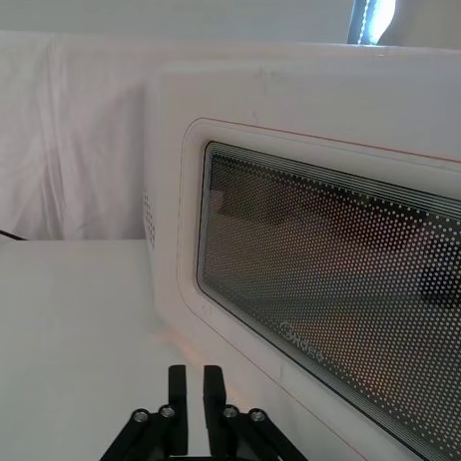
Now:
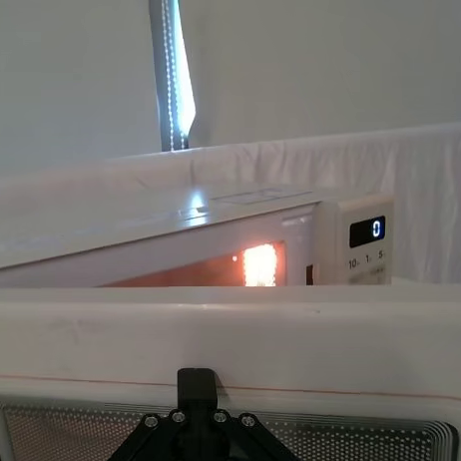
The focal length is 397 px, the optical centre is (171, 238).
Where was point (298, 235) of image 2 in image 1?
out of view
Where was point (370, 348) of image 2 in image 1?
out of view
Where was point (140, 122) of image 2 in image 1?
[331, 21]
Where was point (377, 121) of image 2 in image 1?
out of view
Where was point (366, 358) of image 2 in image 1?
out of view
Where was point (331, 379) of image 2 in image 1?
out of view
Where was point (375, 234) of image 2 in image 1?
out of view
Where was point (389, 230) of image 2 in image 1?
out of view
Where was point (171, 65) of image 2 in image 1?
out of view
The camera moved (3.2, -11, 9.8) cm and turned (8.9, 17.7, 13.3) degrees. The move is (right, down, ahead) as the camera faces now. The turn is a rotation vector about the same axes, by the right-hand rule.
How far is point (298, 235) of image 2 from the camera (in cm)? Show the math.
Match in image 1: out of view, so can't triangulate
Depth by eye ≈ 34.1 cm
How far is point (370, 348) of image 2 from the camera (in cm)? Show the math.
Match in image 1: out of view, so can't triangulate
Depth by eye ≈ 16.6 cm
